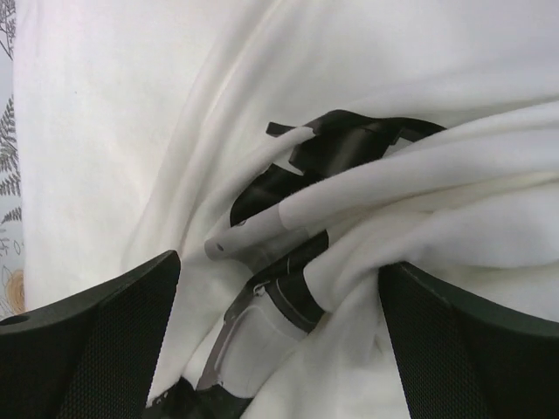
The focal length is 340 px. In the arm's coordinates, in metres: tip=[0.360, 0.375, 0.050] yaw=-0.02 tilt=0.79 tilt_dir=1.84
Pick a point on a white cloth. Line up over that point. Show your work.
White cloth: pixel (131, 176)
Spot straight below the gripper: (281, 253)
Error right in the picture ≈ -0.098 m
Error up in the picture ≈ 0.033 m
Picture right, in the arm's axes = (cos(yaw), sin(yaw)) = (cos(-0.02), sin(-0.02)) = (1.000, -0.020)
Picture up, in the arm's axes = (-sin(yaw), cos(yaw)) = (0.020, 1.000)
Move = error right × picture right + error up × picture up = -0.098 × (1.000, -0.020) + 0.033 × (0.020, 1.000) = (-0.097, 0.035) m
Target = tip + move = (0.360, 0.375) + (-0.097, 0.035) = (0.263, 0.410) m
Distance to move = √((-0.097)² + 0.035²) = 0.103 m
Lined up to begin with (within 0.02 m)? 0.103 ≥ 0.02, so no
